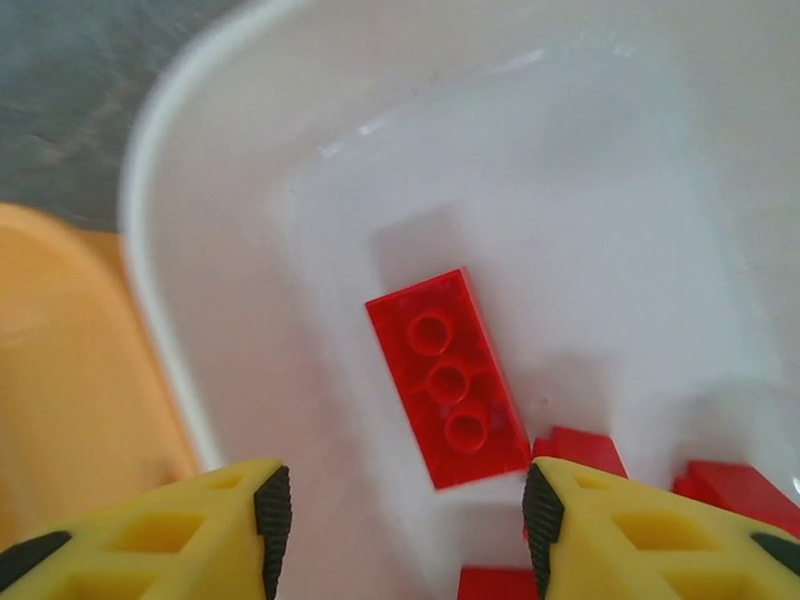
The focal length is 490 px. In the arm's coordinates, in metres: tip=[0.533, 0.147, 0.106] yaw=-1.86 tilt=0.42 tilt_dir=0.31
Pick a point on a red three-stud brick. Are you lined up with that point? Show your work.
Red three-stud brick: at (448, 375)
Going straight down, the gripper lands at: (453, 389)
Offset right in the picture ≈ -0.002 m
Offset up in the picture ≈ 0.004 m
Picture right, in the arm's axes = (cos(yaw), sin(yaw)) = (cos(-1.86), sin(-1.86)) = (-0.285, -0.958)
Picture up, in the arm's axes = (-sin(yaw), cos(yaw)) = (0.958, -0.285)
Move = offset right × picture right + offset up × picture up = -0.002 × (-0.285, -0.958) + 0.004 × (0.958, -0.285) = (0.004, 0.001) m
Goal = tip + move = (0.533, 0.147) + (0.004, 0.001) = (0.537, 0.148) m
Distance to move = √(0.004² + 0.001²) = 0.004 m
Lined up (within 0.02 m)? 0.004 < 0.02, so yes
